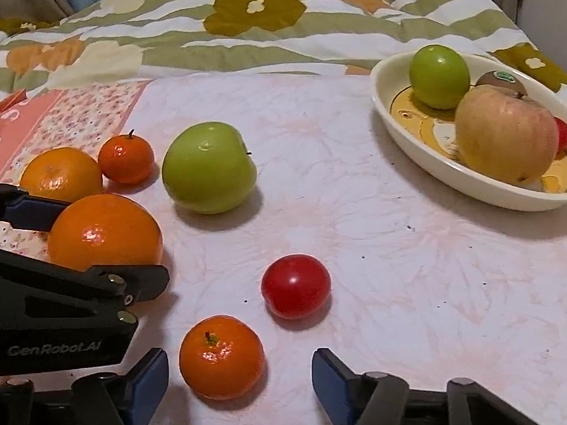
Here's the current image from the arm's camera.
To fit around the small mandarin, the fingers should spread 3.7 cm.
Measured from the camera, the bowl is 19.2 cm away.
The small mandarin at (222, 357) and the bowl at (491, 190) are 17.7 cm apart.
